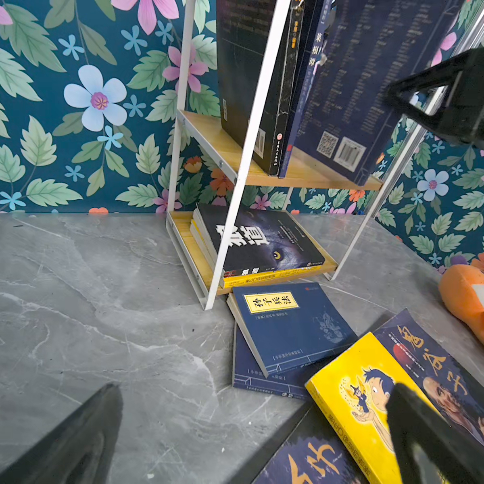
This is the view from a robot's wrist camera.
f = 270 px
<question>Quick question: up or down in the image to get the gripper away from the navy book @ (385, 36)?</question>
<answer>down</answer>
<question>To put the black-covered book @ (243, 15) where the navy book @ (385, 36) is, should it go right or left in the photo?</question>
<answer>right</answer>
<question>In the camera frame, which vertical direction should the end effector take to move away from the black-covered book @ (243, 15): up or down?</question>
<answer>down</answer>
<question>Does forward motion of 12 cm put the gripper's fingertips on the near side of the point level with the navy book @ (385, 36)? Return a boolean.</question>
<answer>True</answer>
